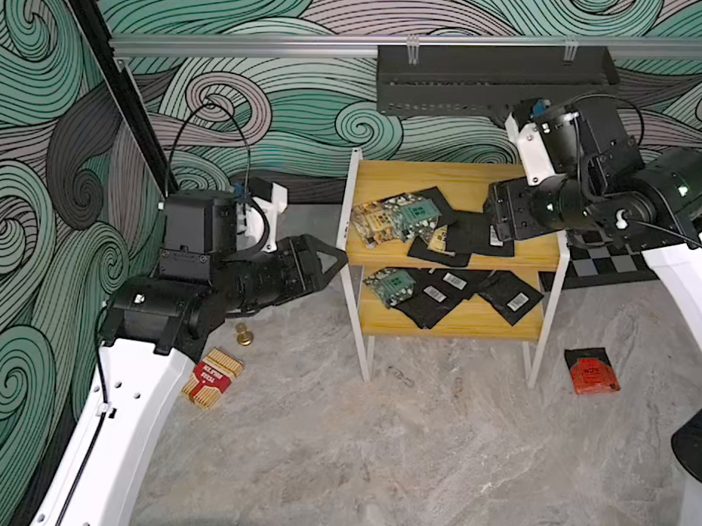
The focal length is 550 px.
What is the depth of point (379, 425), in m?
0.91
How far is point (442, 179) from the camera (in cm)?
80.5
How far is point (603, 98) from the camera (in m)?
0.47
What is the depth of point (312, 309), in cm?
106.1
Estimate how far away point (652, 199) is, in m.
0.43
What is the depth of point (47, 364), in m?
0.84
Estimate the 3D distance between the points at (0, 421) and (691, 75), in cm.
125.4
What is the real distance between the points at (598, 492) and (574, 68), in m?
0.71
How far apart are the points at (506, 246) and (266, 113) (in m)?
0.63
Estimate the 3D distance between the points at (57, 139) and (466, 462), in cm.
82.5
